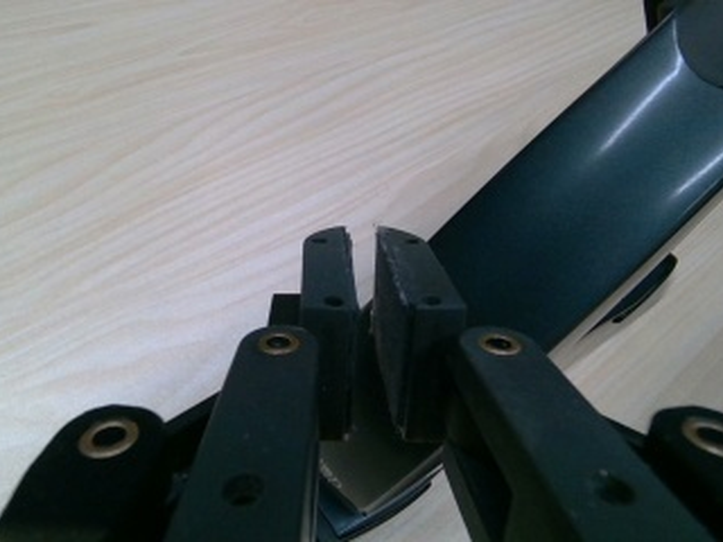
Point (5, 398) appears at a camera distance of 18 cm.
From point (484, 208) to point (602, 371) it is 16 cm.
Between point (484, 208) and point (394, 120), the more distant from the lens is point (394, 120).
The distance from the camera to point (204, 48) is 32 cm.
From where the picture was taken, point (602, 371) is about 24 cm away.
